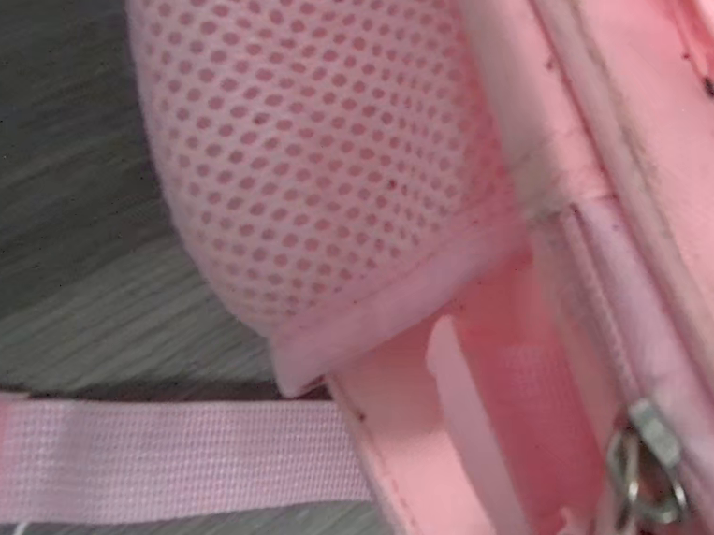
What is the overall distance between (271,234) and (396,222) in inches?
0.77

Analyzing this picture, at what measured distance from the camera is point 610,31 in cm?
7.8

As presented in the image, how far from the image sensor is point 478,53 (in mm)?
86

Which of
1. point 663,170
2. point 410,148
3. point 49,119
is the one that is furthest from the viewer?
point 49,119

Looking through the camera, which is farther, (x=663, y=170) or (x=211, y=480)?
(x=211, y=480)

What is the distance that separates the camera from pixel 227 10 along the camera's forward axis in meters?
0.112

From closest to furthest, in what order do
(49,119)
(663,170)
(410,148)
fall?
(663,170) < (410,148) < (49,119)

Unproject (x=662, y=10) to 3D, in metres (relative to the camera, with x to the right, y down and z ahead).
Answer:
(0.043, -0.035, 0.082)

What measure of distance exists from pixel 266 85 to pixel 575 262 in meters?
0.059

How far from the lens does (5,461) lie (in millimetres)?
185

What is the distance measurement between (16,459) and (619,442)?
0.154m

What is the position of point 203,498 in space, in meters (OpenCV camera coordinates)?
(-0.035, 0.055, 0.190)

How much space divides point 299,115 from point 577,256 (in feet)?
0.177

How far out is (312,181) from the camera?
11.1cm

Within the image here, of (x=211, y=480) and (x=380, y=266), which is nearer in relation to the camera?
(x=380, y=266)

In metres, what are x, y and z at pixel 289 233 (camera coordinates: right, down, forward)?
(-0.010, -0.005, 0.113)

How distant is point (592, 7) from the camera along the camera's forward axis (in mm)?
78

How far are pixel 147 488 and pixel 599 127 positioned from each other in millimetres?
153

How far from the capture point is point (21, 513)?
0.609 ft

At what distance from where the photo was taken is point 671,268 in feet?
0.233

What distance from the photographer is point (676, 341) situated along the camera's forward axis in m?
0.071

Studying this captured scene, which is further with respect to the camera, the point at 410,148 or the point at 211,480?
the point at 211,480
